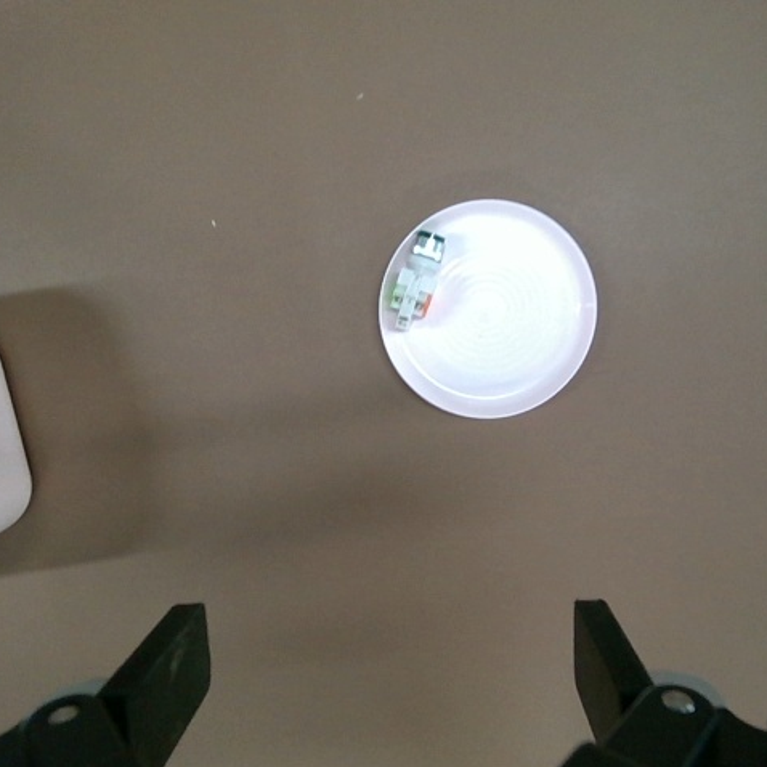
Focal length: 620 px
1. In tool terms, how much left/right and up/down until the tool tip points at the plate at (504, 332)? Roughly is fine.
78mm to the right and 63mm up
2. How deep is the plate relative to the fingertips, in the gripper's pointing direction? Roughly is fine.
about 389mm
